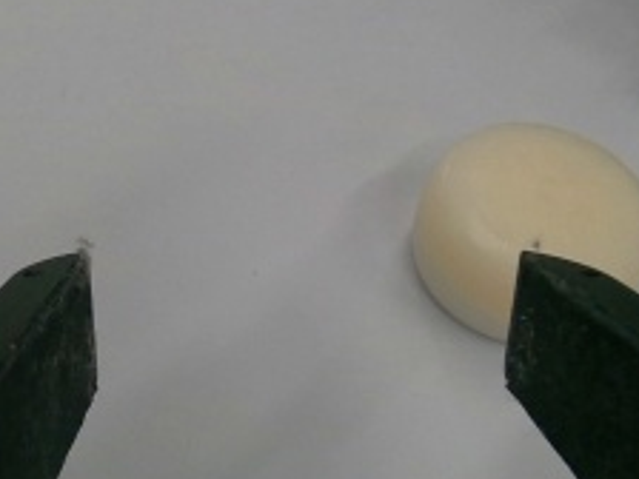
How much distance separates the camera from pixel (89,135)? roughly 22.5cm
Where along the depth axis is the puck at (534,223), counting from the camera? roughly 17.9cm
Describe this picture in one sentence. A smooth, round, cream-coloured object sits on a plain light-grey surface, with two dark gripper fingers at the lower left and right edges.
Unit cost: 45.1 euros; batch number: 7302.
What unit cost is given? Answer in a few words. 45.1 euros
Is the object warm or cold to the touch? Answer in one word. Unknown
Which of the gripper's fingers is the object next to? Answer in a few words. The right finger
